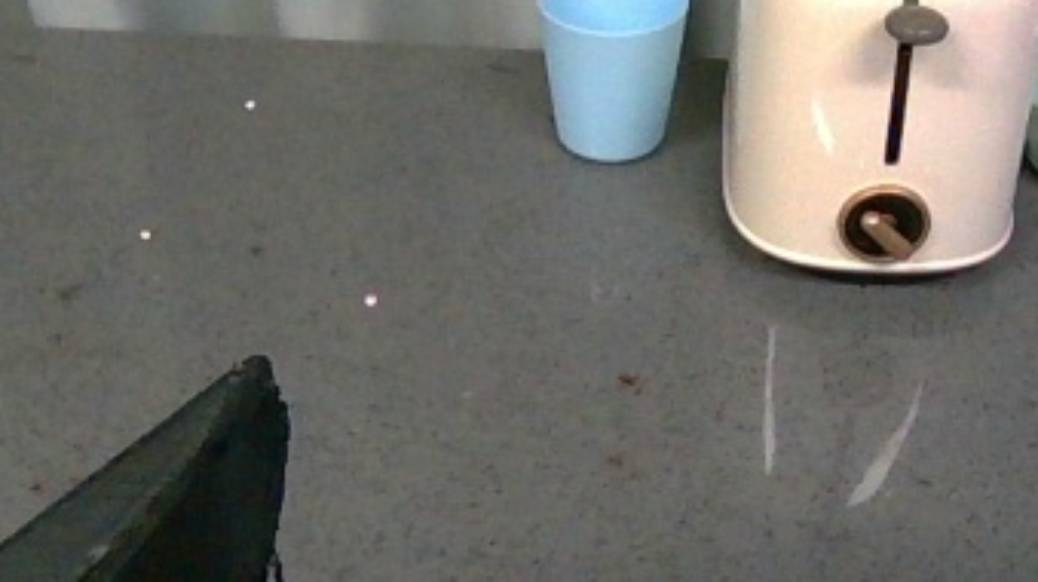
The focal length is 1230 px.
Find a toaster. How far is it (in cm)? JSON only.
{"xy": [892, 22], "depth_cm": 47.4}
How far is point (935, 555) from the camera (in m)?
0.438
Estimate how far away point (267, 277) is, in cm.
56.8
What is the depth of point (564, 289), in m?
0.565
